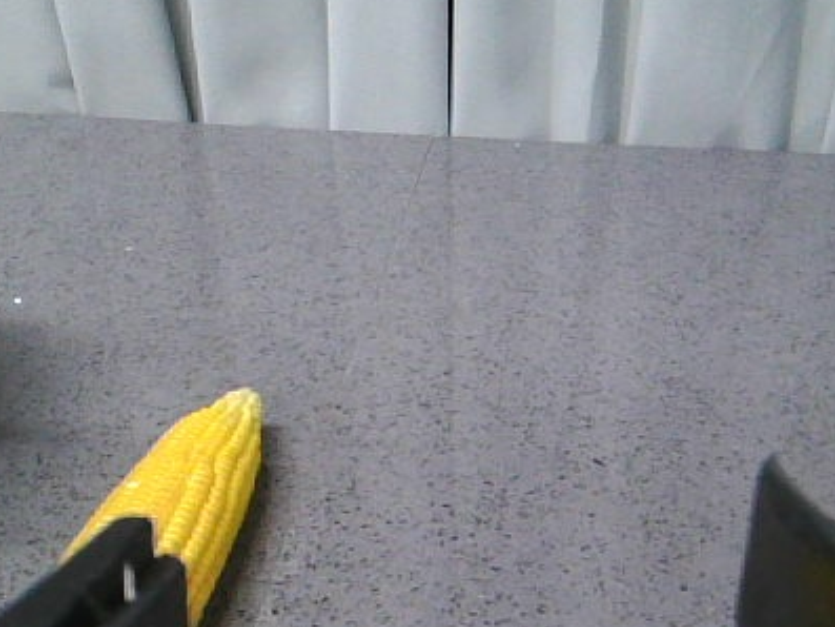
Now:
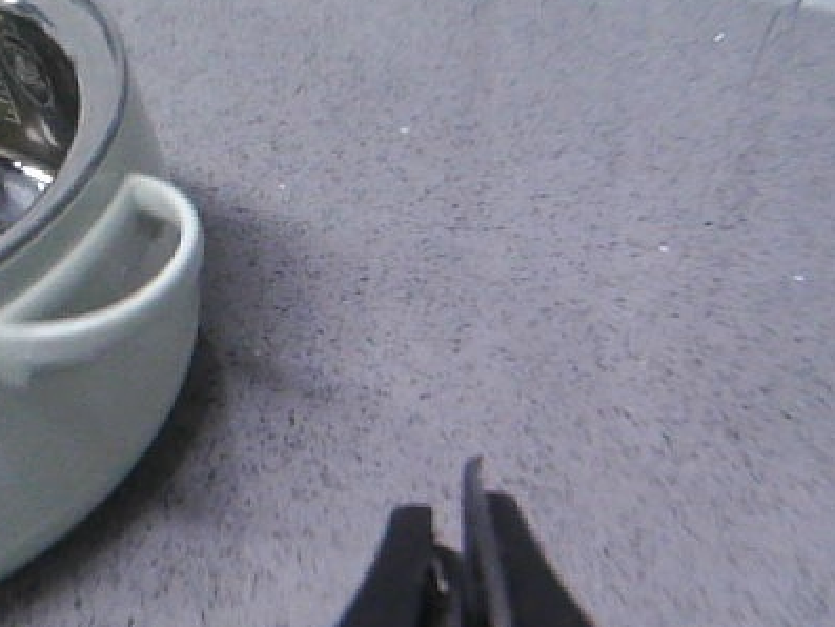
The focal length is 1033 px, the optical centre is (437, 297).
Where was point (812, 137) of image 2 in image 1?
[468, 213]
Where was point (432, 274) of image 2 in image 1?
[161, 339]
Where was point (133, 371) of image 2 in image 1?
out of view
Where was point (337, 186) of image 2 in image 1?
[70, 293]
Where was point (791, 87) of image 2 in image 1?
[448, 185]
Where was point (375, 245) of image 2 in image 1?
[107, 327]
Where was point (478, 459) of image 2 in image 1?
hidden
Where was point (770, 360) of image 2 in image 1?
[448, 351]
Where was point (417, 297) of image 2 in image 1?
[148, 356]
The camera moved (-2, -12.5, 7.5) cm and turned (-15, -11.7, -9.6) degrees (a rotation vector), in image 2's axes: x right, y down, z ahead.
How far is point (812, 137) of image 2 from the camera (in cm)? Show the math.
Match in image 1: (468, 213)
Lens distortion: small
Corrected for the turn = (468, 213) rotated by (15, 11.7, 9.6) degrees = (731, -53)
Disparity in y = -53 − 137 = -190 px
Pixels from centre = -53 − 297 = -350 px
Depth = (focal length × move down − pixels from centre × move ahead) / disparity = (1033 × (-12.5) − (-350) × 7.5) / (-190) = (-12912.5 − (-2625)) / (-190) = -10287.5 / (-190) = 54.1 cm
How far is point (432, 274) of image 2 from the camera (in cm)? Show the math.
Match in image 1: (161, 339)
Lens distortion: small
Corrected for the turn = (161, 339) rotated by (15, 11.7, 9.6) degrees = (393, 39)
Disparity in y = 39 − 274 = -235 px
Pixels from centre = 39 − 297 = -258 px
Depth = (focal length × move down − pixels from centre × move ahead) / disparity = (1033 × (-12.5) − (-258) × 7.5) / (-235) = (-12912.5 − (-1935)) / (-235) = -10977.5 / (-235) = 46.7 cm
